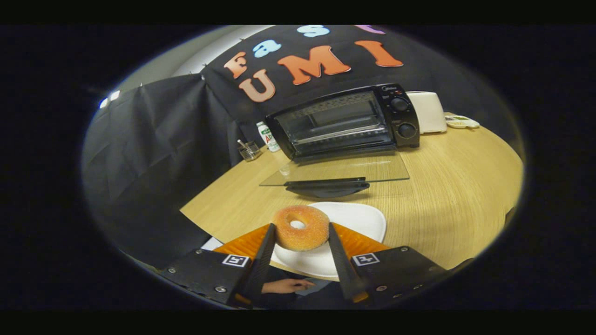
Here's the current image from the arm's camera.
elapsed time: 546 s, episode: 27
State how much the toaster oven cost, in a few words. Can't tell from the photo.
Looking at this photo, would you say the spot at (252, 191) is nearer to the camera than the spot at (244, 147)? Yes.
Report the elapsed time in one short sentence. The elapsed time is 546 s.
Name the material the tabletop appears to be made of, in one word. Wood
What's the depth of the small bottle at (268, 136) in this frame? 0.644 m.
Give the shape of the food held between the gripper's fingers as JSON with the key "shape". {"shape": "ring"}
